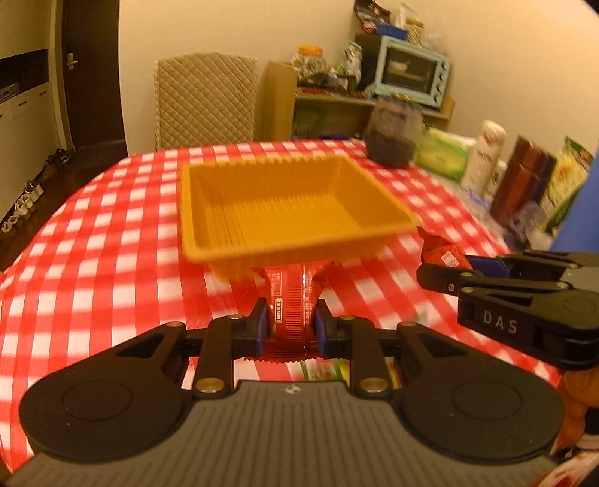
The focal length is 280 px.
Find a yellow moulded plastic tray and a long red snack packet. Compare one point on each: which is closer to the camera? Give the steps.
Yellow moulded plastic tray: at (269, 210), depth ~ 42.9 cm
Long red snack packet: at (294, 286), depth ~ 14.3 cm
Comparison: 14.3 < 42.9
Answer: long red snack packet
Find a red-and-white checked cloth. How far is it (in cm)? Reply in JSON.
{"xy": [105, 272], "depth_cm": 28.7}
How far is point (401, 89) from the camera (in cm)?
117.2
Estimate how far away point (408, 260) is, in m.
0.369
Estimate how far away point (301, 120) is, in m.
1.412
